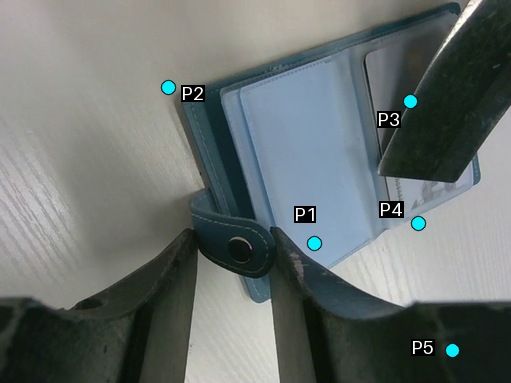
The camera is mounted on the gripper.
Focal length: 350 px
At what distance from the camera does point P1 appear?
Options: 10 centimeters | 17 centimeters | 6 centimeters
17 centimeters
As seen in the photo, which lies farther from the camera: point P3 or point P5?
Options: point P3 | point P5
point P3
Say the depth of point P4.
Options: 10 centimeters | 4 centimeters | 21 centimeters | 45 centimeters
21 centimeters
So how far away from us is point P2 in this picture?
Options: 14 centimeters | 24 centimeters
14 centimeters
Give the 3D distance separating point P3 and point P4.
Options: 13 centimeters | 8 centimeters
8 centimeters
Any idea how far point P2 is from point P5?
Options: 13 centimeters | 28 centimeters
13 centimeters
